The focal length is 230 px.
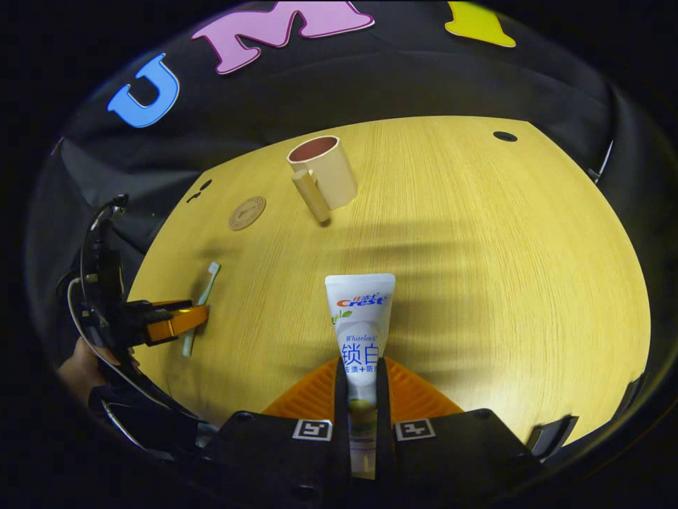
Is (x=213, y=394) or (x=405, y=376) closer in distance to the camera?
(x=405, y=376)

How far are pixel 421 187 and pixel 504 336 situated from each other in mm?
250

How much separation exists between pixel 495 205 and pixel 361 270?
0.207 m

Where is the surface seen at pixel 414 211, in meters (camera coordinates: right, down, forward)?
(0.098, -0.064, 0.282)

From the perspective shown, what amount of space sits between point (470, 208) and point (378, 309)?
0.701ft

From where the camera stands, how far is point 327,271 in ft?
0.897

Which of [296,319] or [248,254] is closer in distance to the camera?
[296,319]

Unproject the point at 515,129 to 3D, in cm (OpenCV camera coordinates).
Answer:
(40.2, -34.2, 33.1)

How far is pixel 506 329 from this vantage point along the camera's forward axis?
0.164m

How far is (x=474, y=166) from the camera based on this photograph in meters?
0.298

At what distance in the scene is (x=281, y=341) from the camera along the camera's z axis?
0.784 ft

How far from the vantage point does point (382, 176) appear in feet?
1.136

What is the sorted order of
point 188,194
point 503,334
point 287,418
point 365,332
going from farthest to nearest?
point 188,194
point 503,334
point 365,332
point 287,418

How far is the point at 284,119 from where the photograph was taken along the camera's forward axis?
0.506 m

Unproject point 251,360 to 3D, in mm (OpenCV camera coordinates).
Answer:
(-110, 145, 235)

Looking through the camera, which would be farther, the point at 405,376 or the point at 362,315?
the point at 362,315

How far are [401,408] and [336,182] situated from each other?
0.960 feet

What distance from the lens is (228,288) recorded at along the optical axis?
12.49 inches

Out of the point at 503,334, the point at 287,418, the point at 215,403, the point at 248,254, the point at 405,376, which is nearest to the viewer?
the point at 287,418

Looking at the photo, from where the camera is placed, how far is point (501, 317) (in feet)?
0.565

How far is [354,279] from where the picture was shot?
16.3cm

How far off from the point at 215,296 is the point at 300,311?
165 mm

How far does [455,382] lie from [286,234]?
0.309 metres
